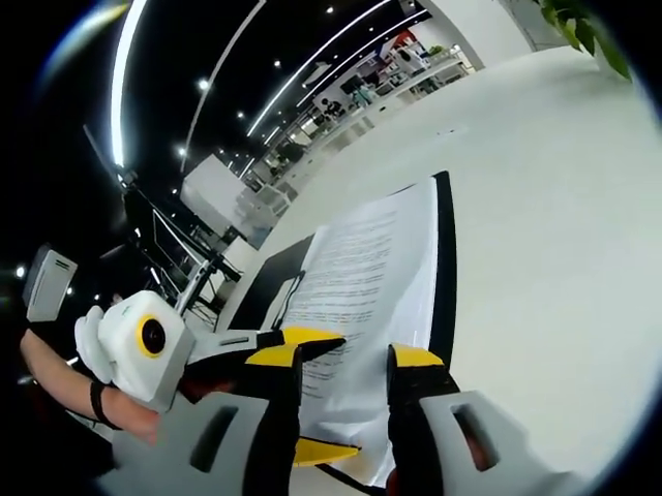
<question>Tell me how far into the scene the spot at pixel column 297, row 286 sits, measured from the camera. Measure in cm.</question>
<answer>30 centimeters</answer>
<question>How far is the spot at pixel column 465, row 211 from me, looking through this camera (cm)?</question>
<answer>17 centimeters</answer>
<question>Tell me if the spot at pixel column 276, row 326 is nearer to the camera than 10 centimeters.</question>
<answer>no</answer>
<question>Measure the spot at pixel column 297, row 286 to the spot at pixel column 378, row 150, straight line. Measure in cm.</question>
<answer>42 centimeters</answer>
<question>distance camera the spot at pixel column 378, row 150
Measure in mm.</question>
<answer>526 millimeters</answer>
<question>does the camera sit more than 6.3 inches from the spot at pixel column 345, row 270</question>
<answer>yes</answer>
